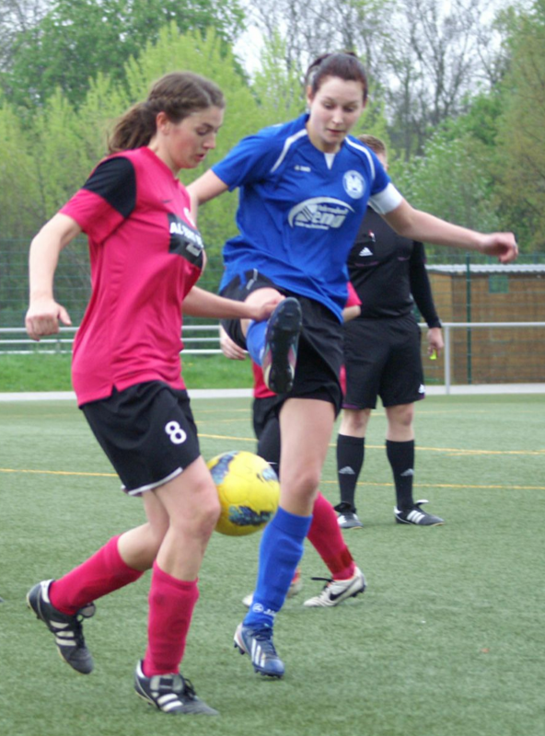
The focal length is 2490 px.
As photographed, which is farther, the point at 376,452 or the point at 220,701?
the point at 376,452

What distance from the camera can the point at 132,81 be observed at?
6469 cm

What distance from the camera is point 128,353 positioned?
6.65 meters

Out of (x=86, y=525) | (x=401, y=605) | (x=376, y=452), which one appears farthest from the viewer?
(x=376, y=452)

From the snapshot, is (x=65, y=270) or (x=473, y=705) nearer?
(x=473, y=705)

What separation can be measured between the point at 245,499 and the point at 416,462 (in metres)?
12.4

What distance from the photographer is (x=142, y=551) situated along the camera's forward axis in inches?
280

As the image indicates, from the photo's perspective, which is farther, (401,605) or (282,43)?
(282,43)

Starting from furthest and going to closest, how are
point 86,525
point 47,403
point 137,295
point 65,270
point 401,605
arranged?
1. point 65,270
2. point 47,403
3. point 86,525
4. point 401,605
5. point 137,295

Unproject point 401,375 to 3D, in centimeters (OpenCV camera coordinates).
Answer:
(71, 4, 1367)

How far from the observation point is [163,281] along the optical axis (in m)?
6.75

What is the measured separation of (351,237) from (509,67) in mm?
71811

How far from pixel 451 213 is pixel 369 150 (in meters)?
61.2

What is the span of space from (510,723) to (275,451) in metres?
3.78

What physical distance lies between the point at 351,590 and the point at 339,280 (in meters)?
1.57

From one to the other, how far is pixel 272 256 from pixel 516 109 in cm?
5045

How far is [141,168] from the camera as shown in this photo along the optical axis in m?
6.78

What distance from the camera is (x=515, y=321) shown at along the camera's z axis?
43469 millimetres

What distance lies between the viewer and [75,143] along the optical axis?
211ft

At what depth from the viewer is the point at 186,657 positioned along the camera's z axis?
26.4ft

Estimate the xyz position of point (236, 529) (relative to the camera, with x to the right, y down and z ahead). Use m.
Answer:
(-0.11, 0.47, 7.29)

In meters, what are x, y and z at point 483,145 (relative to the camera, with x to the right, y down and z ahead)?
(5.89, -6.20, 69.56)

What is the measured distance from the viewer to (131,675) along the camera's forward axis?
7582 mm
